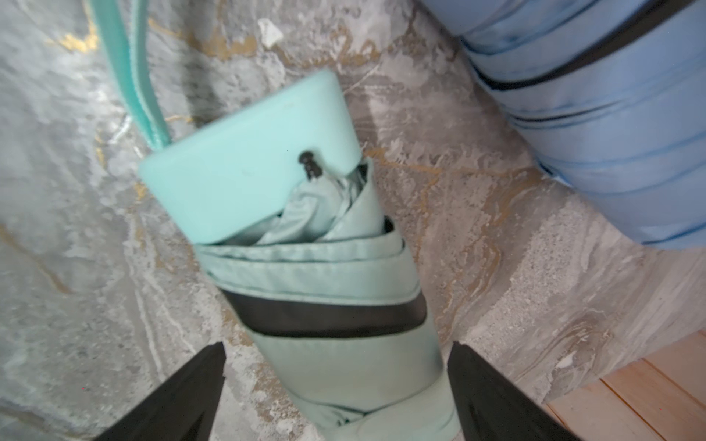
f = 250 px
Operator: Compute the depth of the mint umbrella at (325, 266) in camera coordinates.
Robot: 6.3 centimeters
Operator: What distance is the point at (314, 287) from the camera at?
Robot: 6.5 centimeters
Operator: What distance is the point at (369, 71) from the camera at?
Robot: 7.8 centimeters
Operator: In three-dimensional space, how far apart are the mint umbrella at (325, 266) and the point at (402, 138)?
Robot: 5.5 centimeters
